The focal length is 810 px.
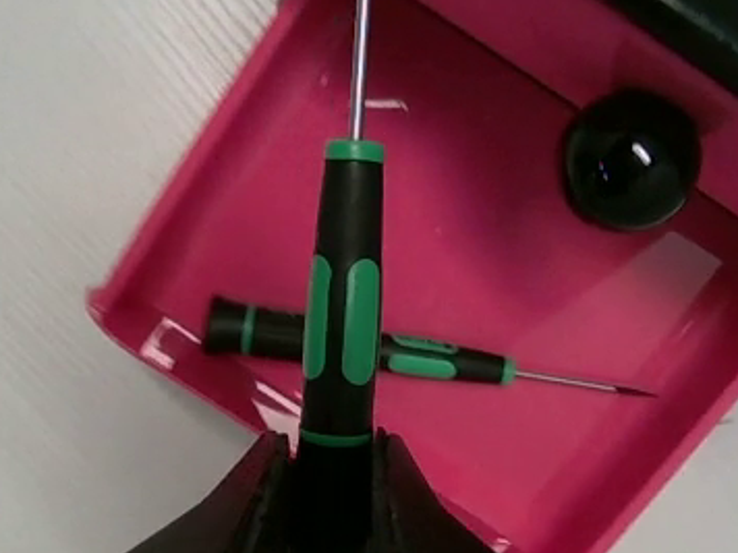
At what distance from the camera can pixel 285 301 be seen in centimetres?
26.3

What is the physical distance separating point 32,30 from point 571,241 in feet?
0.699

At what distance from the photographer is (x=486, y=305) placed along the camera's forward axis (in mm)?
266

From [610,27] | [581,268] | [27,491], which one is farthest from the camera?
[27,491]

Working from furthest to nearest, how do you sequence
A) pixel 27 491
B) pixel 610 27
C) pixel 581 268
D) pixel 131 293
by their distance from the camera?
pixel 27 491 > pixel 581 268 > pixel 131 293 > pixel 610 27

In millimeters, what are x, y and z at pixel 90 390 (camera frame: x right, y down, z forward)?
(-110, 45, 317)

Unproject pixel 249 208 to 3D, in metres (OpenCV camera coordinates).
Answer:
(-0.037, -0.021, 0.257)

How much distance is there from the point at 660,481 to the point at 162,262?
16.7cm

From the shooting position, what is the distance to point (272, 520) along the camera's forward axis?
106 millimetres

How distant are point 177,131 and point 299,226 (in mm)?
87

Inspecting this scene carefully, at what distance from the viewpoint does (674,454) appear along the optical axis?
9.57 inches

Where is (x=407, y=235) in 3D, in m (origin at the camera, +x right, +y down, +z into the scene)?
(0.012, -0.013, 0.263)

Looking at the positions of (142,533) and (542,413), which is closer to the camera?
(542,413)

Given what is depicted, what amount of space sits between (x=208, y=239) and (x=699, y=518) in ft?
0.791

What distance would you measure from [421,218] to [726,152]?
0.105 metres

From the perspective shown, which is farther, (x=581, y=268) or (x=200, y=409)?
(x=200, y=409)

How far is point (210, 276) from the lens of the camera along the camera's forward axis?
0.852 feet

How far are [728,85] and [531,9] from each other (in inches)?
1.65

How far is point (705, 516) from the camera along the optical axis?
0.341m

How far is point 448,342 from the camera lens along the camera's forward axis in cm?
26.6

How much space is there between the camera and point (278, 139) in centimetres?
25.3

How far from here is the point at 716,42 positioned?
0.150 metres
